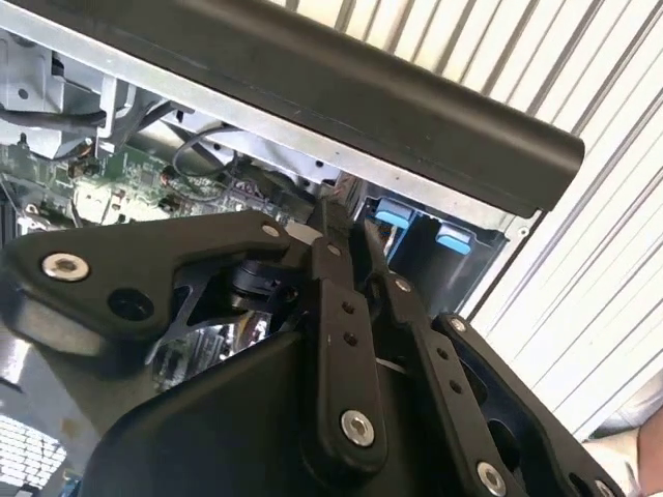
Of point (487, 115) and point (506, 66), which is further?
point (506, 66)

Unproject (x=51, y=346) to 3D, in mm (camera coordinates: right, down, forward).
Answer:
(-44, 16, 64)

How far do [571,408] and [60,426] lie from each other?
0.511m

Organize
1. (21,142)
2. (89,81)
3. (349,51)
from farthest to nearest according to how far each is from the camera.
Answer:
(21,142) → (89,81) → (349,51)

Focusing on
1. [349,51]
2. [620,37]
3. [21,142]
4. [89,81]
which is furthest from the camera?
[620,37]

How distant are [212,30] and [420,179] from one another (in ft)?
0.336

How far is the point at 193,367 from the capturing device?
0.446 m

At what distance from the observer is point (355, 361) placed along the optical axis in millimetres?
78

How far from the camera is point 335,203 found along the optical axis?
0.158 meters

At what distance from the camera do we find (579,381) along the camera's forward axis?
1.403ft

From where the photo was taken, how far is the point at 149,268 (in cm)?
7.7

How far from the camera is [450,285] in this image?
0.242 meters

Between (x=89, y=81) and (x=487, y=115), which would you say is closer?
(x=487, y=115)

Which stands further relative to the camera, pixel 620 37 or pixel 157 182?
pixel 157 182

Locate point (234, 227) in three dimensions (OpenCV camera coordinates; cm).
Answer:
(-2.4, -0.5, 10.4)

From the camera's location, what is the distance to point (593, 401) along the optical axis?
0.439 meters

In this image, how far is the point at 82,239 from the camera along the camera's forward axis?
7.5 centimetres

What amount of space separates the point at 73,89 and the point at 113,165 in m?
0.109

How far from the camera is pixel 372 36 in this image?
0.304 m

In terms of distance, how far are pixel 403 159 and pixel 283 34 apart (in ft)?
0.226

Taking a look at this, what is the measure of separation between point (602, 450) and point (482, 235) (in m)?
0.547

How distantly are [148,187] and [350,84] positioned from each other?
25.5 centimetres

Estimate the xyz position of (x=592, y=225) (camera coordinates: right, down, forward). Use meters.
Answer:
(0.227, -0.020, 0.353)
